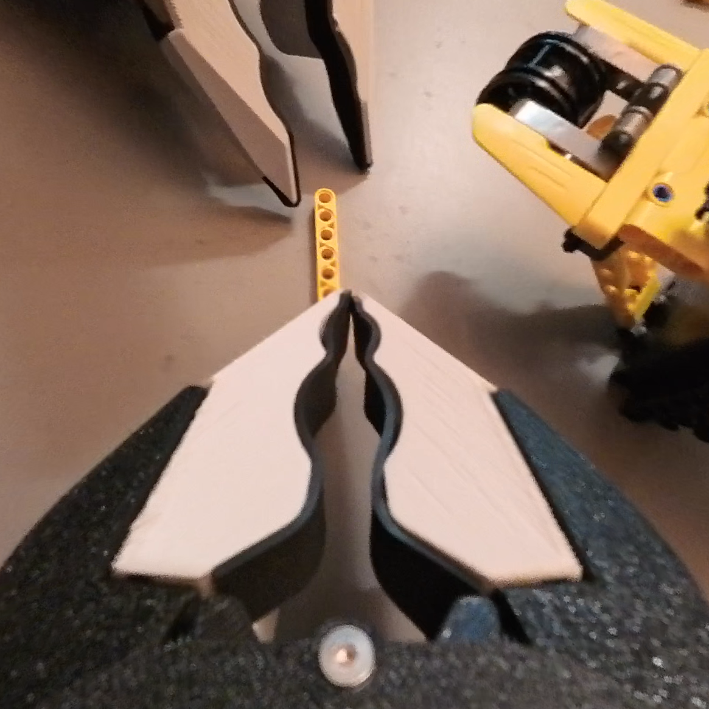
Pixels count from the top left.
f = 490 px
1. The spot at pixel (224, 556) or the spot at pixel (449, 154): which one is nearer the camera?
spot at pixel (224, 556)
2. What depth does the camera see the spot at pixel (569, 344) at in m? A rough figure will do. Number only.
0.19
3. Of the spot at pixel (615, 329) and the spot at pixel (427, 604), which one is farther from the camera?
spot at pixel (615, 329)
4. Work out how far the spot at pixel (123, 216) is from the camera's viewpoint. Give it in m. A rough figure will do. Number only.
0.19
